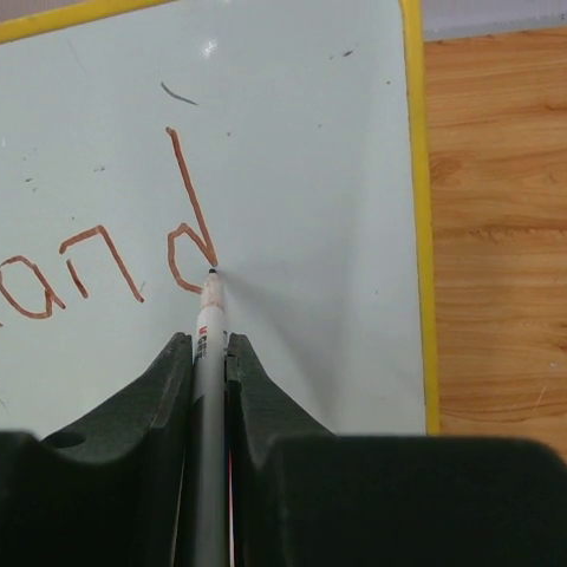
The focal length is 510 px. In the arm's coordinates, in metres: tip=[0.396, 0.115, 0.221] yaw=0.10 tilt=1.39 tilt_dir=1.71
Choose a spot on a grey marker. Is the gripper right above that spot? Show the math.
Grey marker: pixel (212, 343)
Where the gripper would land: (289, 464)
Gap right in the picture: about 0.003 m
Gap up in the picture: about -0.004 m
Picture right, in the arm's axes = (cos(yaw), sin(yaw)) = (cos(0.10), sin(0.10)) = (0.995, 0.100)
Picture up, in the arm's axes = (-sin(yaw), cos(yaw)) = (-0.100, 0.995)
Move = gap right * picture right + gap up * picture up = 0.003 * (0.995, 0.100) + (-0.004) * (-0.100, 0.995) = (0.003, -0.004) m
Target = tip + move = (0.396, 0.115) + (0.003, -0.004) = (0.399, 0.111) m
Length of the move = sqrt(0.003^2 + (-0.004)^2) = 0.005 m
Lined up (within 0.02 m)? 0.005 < 0.02, so yes
